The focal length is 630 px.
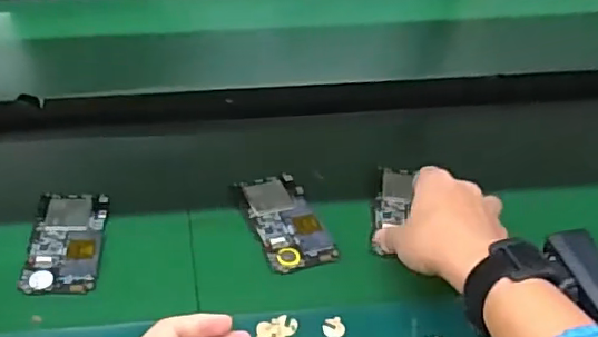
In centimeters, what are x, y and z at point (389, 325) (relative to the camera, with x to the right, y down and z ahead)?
(7.1, 12.9, 50.8)

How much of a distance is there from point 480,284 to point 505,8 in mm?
823

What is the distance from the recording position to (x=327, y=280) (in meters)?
0.549

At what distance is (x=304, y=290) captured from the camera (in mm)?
536

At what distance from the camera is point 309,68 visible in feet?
3.977

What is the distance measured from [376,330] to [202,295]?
0.150 m

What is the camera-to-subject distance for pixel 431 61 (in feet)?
3.917

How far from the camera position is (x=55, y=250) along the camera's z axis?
547 millimetres

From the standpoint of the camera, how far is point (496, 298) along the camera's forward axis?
0.409m

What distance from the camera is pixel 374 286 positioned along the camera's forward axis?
1.789ft

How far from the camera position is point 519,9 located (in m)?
1.148

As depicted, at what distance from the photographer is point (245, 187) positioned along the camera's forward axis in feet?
2.082

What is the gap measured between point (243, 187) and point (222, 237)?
71 millimetres

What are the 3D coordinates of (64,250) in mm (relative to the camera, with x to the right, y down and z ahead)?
(-216, 76, 548)

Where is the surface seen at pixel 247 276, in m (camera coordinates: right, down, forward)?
(-0.047, 0.098, 0.550)
